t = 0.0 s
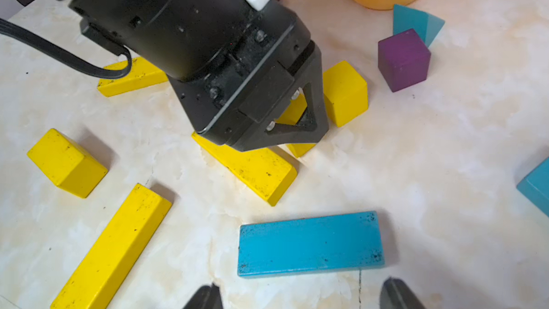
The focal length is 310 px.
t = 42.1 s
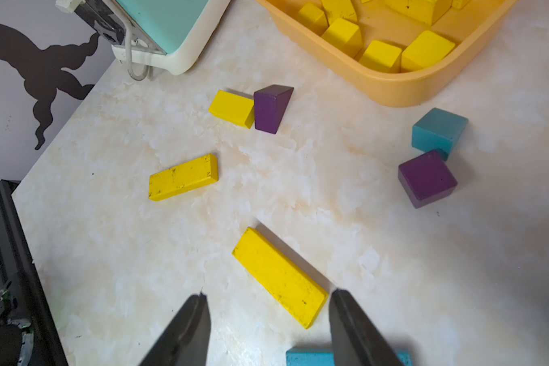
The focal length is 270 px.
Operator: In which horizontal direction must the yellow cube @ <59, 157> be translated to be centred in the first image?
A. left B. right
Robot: B. right
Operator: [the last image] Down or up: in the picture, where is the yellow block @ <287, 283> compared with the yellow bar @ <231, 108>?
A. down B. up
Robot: A. down
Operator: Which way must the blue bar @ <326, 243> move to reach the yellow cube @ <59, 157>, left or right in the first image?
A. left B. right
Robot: A. left
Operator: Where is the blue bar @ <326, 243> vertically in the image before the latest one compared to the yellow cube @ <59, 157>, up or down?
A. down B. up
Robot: A. down
